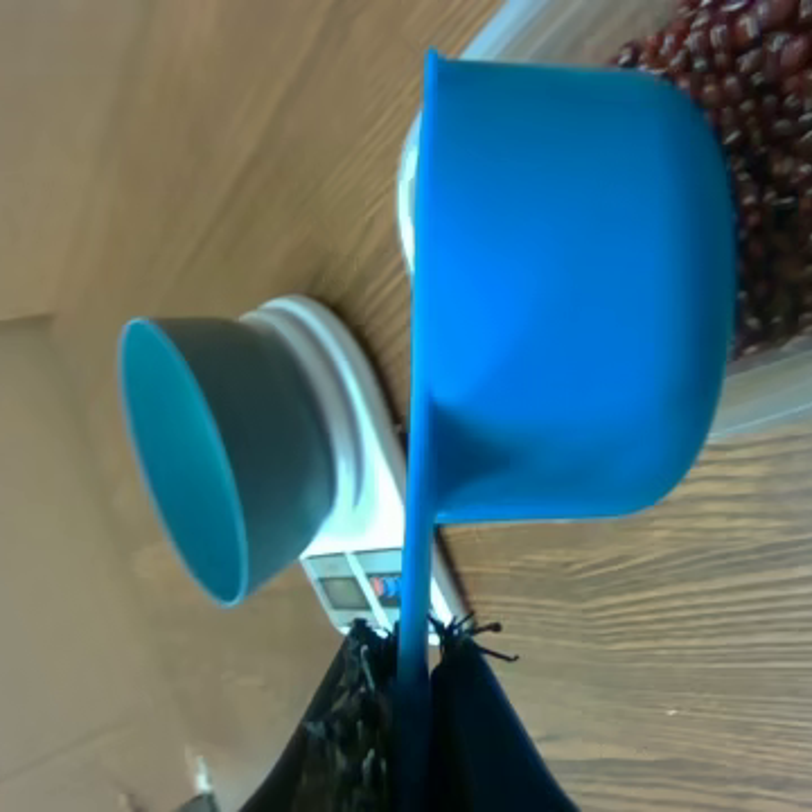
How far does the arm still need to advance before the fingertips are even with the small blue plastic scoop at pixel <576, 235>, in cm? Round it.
3 centimetres along the approach axis.
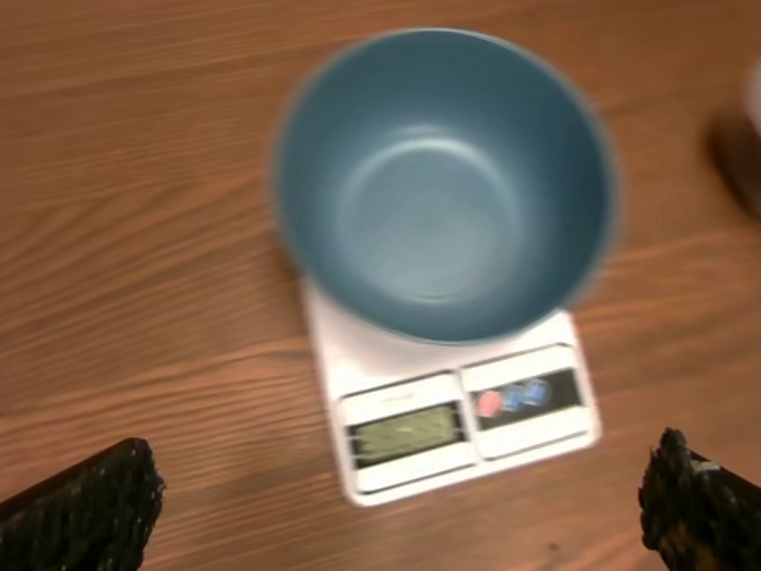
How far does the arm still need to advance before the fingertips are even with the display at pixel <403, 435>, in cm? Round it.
15 centimetres along the approach axis.
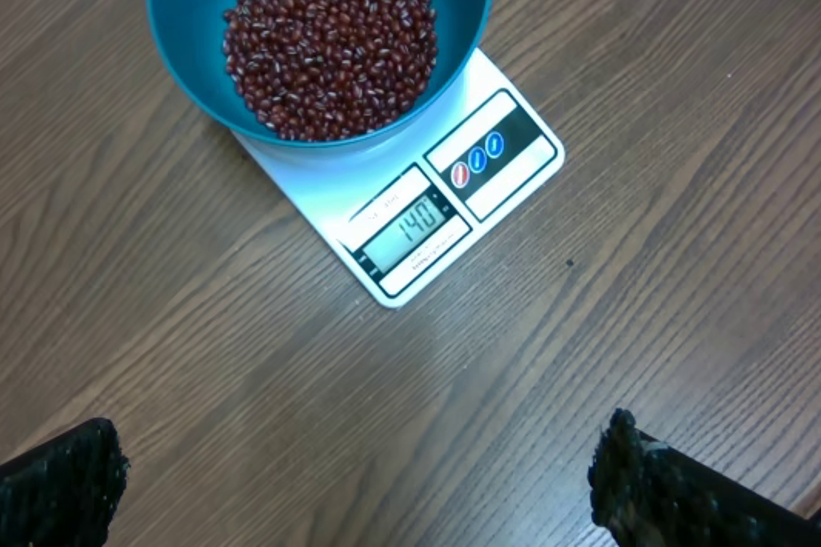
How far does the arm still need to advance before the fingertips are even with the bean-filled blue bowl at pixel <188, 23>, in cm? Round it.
23 centimetres along the approach axis.
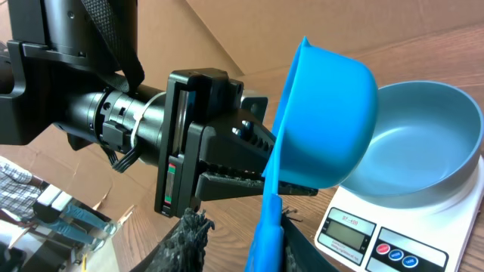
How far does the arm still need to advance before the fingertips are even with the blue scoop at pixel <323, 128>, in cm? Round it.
3 centimetres along the approach axis.
